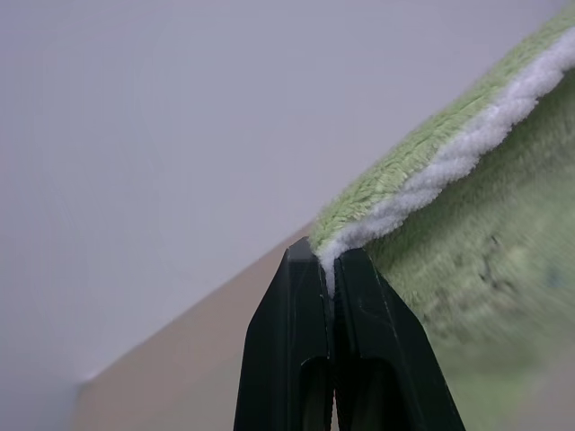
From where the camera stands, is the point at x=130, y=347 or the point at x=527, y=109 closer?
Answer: the point at x=527, y=109
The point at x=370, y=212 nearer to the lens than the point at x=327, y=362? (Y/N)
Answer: N
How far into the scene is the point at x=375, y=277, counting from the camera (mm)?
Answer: 76 mm
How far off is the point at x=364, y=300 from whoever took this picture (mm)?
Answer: 70 mm
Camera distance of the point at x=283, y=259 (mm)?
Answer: 83 mm
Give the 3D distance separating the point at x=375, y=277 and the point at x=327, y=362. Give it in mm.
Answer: 22 mm
